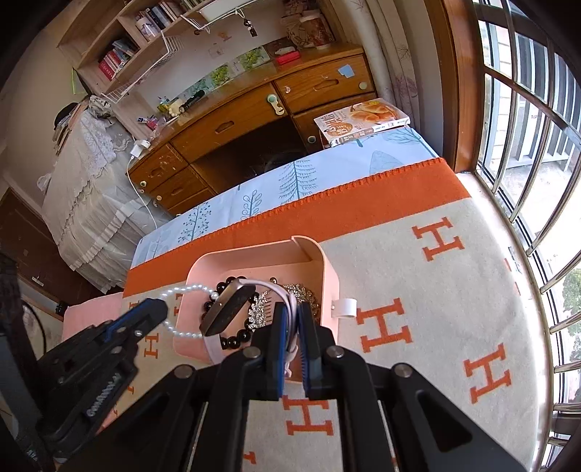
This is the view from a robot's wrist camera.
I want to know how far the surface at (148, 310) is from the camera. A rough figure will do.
6 in

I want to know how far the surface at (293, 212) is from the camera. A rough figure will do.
12 in

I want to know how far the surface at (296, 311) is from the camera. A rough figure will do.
5 in

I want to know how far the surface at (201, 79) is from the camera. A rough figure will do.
36 in

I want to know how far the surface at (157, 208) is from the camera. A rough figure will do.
44 in

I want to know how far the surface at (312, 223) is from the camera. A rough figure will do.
11 in

